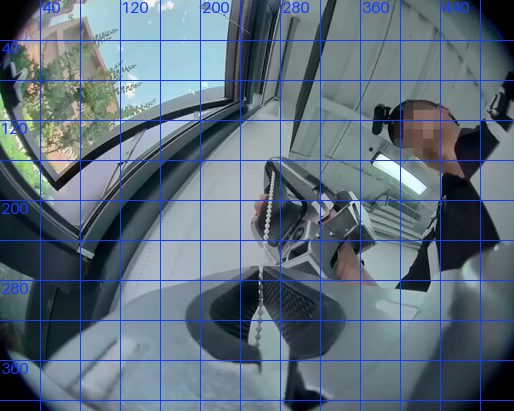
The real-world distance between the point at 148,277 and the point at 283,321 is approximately 21.9 cm.
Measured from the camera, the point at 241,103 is 49.6 cm away.
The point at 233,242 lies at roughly 21.9 cm from the camera.
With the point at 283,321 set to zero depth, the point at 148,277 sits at 8.4 cm.
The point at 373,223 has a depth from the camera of 173.1 cm.
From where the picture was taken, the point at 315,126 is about 132.0 cm away.
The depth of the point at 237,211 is 25.6 cm.
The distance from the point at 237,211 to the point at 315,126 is 161.1 cm.
